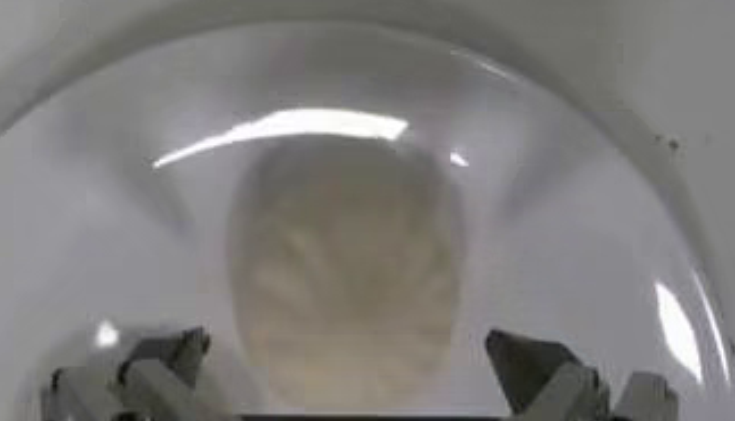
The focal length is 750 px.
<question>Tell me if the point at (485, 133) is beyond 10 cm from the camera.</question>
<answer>yes</answer>
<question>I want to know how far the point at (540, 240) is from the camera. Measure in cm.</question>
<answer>28.4</answer>
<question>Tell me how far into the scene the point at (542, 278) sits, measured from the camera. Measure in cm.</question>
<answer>28.7</answer>
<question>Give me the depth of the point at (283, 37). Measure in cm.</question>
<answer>24.2</answer>
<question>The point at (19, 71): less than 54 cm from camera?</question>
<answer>yes</answer>
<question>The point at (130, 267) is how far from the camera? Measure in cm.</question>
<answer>25.6</answer>
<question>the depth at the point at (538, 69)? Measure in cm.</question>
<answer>28.6</answer>
